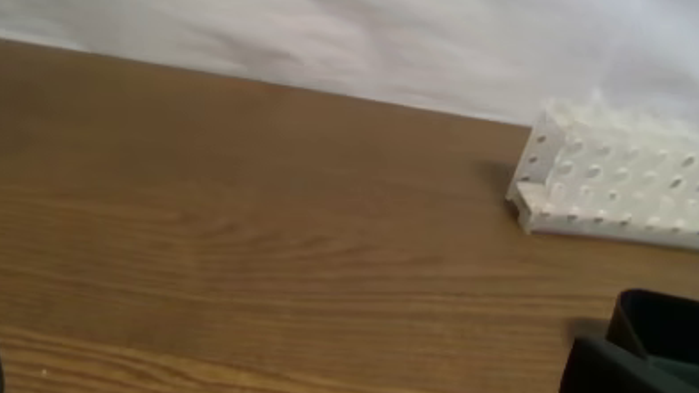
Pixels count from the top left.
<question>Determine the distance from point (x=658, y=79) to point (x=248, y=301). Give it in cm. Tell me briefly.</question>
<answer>Best guess: 51.2 cm.</answer>
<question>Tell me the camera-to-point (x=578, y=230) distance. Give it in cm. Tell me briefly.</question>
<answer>The depth is 49.1 cm.</answer>
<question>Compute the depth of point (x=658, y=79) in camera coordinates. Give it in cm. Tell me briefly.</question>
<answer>I'd say 63.6 cm.</answer>
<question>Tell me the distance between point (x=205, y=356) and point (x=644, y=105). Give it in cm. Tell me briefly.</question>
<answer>roughly 55.2 cm</answer>
